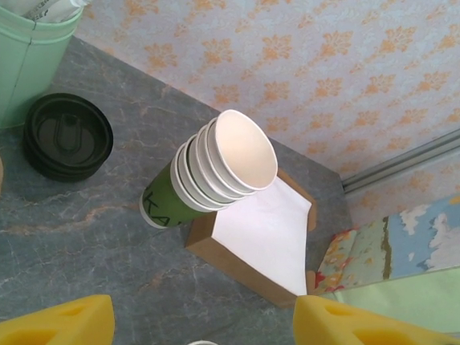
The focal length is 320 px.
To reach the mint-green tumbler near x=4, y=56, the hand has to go left.
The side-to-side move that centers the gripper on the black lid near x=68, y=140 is 14.9 cm left.
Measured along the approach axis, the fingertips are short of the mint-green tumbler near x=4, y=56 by 21.6 cm.
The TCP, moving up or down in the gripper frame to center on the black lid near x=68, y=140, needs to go 2.6 cm down.
